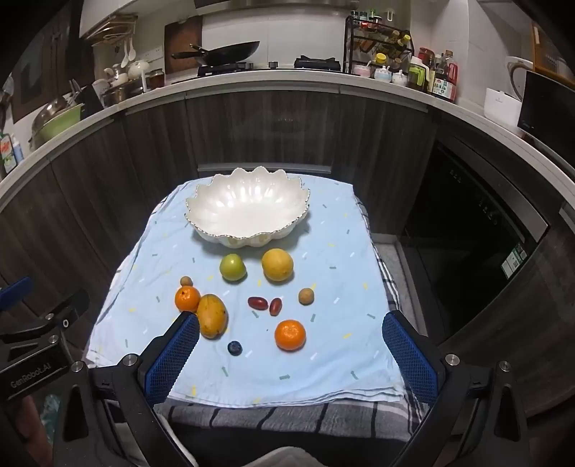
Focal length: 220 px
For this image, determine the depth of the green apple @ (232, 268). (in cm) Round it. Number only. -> 38
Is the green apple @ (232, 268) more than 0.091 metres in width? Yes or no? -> No.
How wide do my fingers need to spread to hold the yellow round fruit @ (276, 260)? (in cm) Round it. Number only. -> 5
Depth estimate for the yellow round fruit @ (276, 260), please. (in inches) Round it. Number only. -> 15
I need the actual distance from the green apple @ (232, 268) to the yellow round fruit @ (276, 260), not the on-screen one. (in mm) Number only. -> 78
